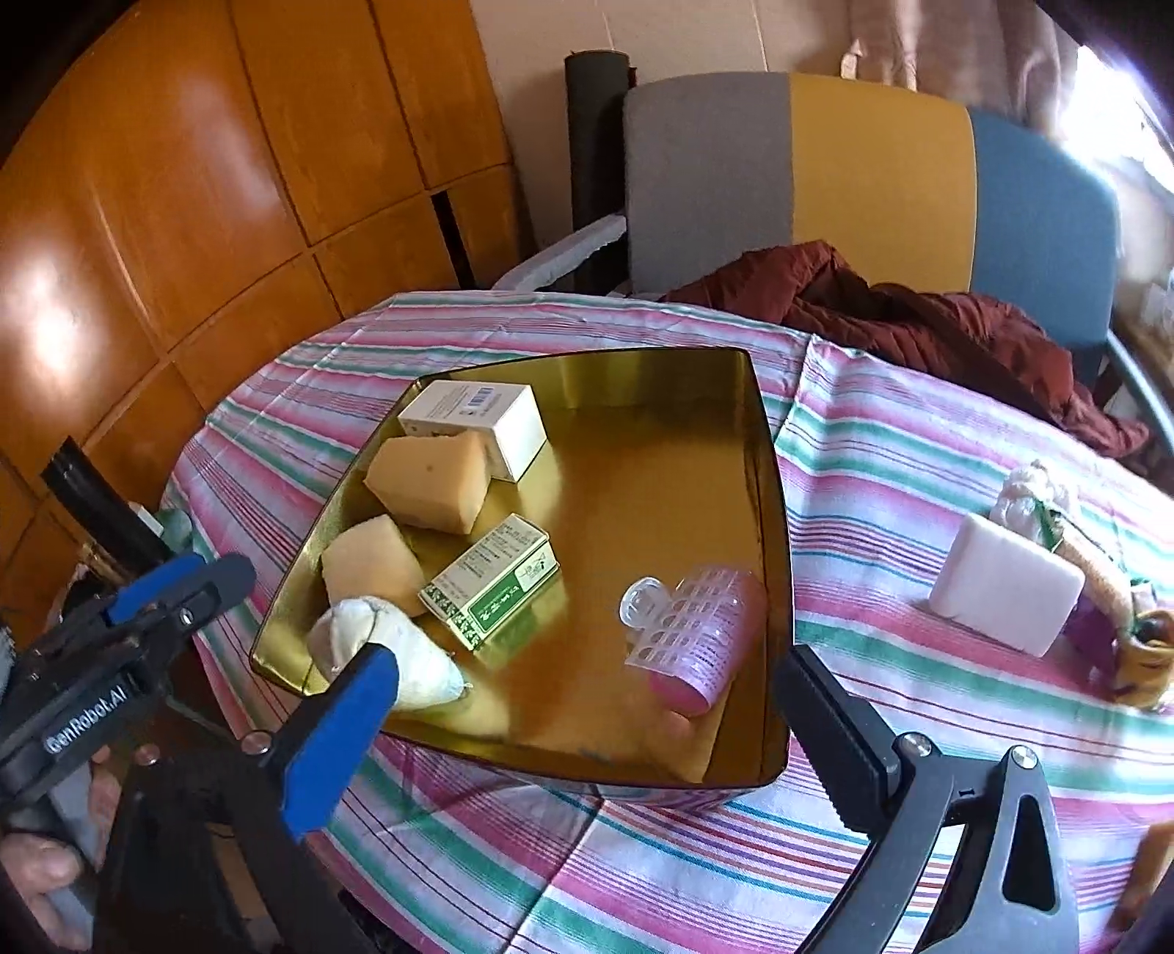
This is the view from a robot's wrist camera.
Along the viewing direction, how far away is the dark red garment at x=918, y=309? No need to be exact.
38 cm

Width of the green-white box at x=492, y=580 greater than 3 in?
No

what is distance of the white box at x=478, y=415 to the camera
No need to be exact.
30 cm

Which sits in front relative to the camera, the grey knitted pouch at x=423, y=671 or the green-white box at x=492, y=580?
The grey knitted pouch

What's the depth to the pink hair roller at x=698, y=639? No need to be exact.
18 cm

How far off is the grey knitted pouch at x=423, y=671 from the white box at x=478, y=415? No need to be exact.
18 cm

